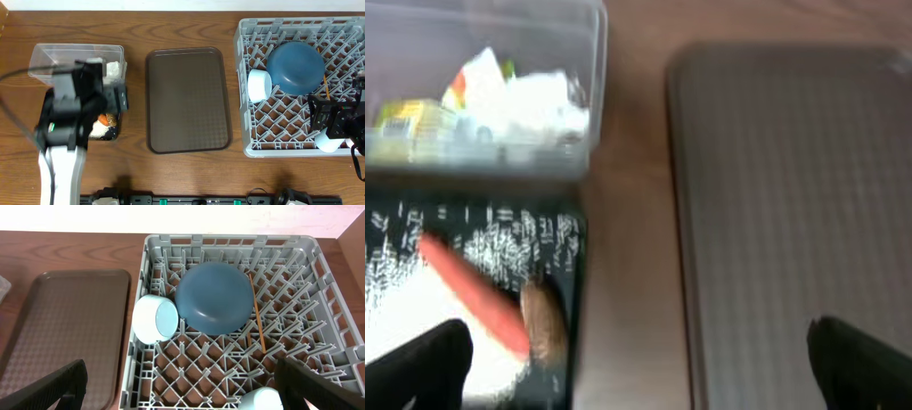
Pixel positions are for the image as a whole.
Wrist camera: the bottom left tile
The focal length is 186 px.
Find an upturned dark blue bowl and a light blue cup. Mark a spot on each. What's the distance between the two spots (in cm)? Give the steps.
Upturned dark blue bowl: pixel (215, 295), depth ≈ 43.0 cm
Light blue cup: pixel (155, 319), depth ≈ 39.3 cm
Offset in the image plane ≈ 14.5 cm
Depth offset = 43.0 − 39.3 = 3.7 cm
Straight-line distance = √(offset in the image plane² + depth offset²) = √(14.5² + 3.7²) = 15.0 cm
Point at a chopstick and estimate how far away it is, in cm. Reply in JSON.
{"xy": [258, 320], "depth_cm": 48.6}
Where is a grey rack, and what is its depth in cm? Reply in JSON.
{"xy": [336, 290], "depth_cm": 44.1}
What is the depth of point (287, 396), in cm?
8.5
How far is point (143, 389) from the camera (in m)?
0.43
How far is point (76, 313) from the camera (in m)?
0.53
